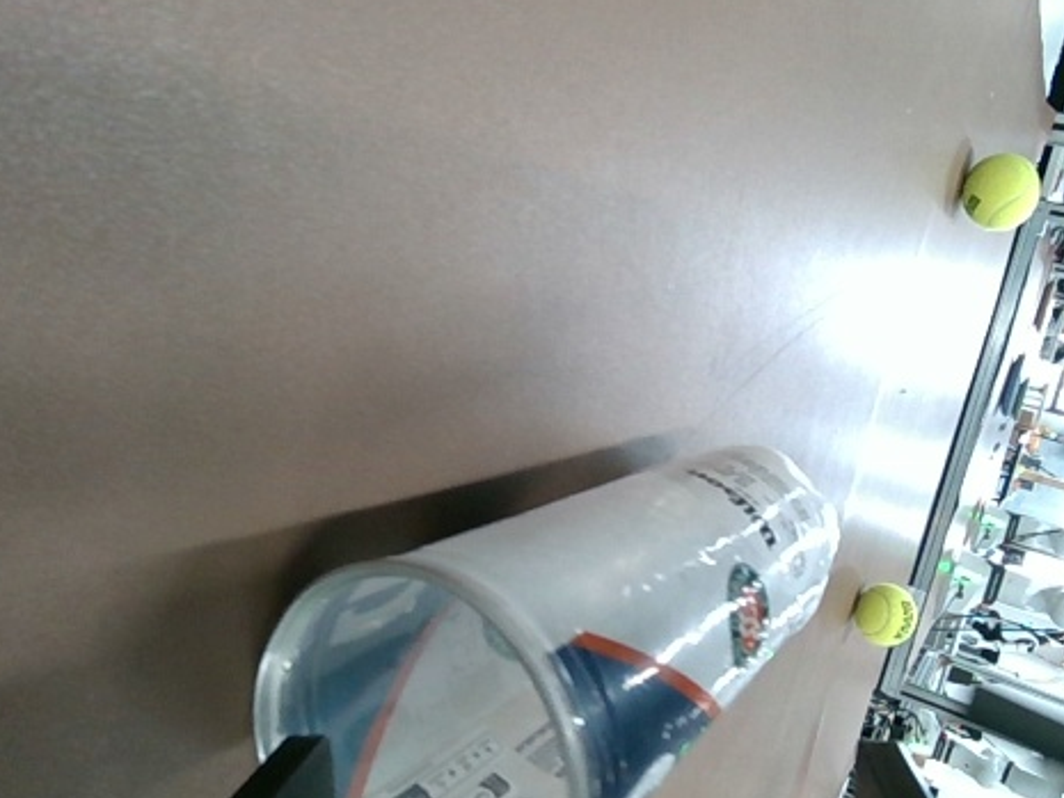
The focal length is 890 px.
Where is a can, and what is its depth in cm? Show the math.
Pixel: (497, 707)
Opposite edges: (419, 549), (669, 767)
Size in pixels = √((669 − 419)² + (767 − 549)²) = 332 px
True size ≈ 6.9 cm
Distance from the camera = focal length × true size ÷ size in pixels = 890 × 6.9 ÷ 332 = 18.5 cm
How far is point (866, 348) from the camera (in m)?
0.638
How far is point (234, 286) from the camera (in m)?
0.147
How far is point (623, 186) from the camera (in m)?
0.253
